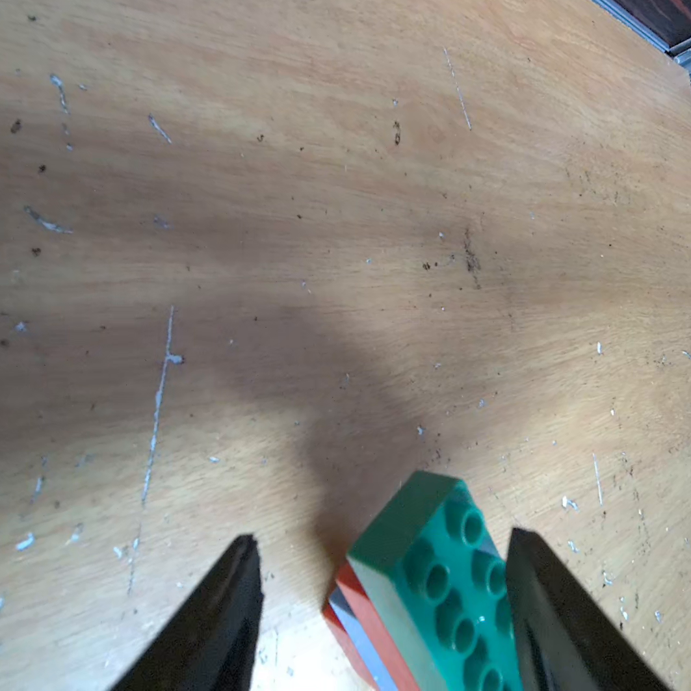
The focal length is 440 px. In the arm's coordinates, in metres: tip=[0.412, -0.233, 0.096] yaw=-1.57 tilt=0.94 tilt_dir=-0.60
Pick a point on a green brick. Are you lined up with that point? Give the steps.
Green brick: pixel (425, 562)
Where the gripper would land, going straight down: (236, 505)
Error right in the picture ~ 0.025 m
Error up in the picture ~ -0.008 m
Picture right, in the arm's axes = (cos(yaw), sin(yaw)) = (cos(-1.57), sin(-1.57)) = (0.001, -1.000)
Picture up, in the arm's axes = (-sin(yaw), cos(yaw)) = (1.000, 0.001)
Move = error right * picture right + error up * picture up = 0.025 * (0.001, -1.000) + (-0.008) * (1.000, 0.001) = (-0.008, -0.025) m
New position = tip + move = (0.412, -0.233) + (-0.008, -0.025) = (0.404, -0.258) m
Length of the move = sqrt((-0.008)**2 + (-0.025)**2) = 0.026 m
Lined up (within 0.02 m)? 0.026 >= 0.02, so no
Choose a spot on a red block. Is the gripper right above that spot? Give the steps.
Red block: pixel (394, 667)
Where the gripper would land, going straight down: (236, 505)
Error right in the picture ~ 0.037 m
Error up in the picture ~ -0.042 m
Picture right, in the arm's axes = (cos(yaw), sin(yaw)) = (cos(-1.57), sin(-1.57)) = (0.001, -1.000)
Picture up, in the arm's axes = (-sin(yaw), cos(yaw)) = (1.000, 0.001)
Move = error right * picture right + error up * picture up = 0.037 * (0.001, -1.000) + (-0.042) * (1.000, 0.001) = (-0.042, -0.037) m
New position = tip + move = (0.412, -0.233) + (-0.042, -0.037) = (0.370, -0.270) m
Length of the move = sqrt((-0.042)**2 + (-0.037)**2) = 0.056 m
Lined up (within 0.02 m)? 0.056 >= 0.02, so no
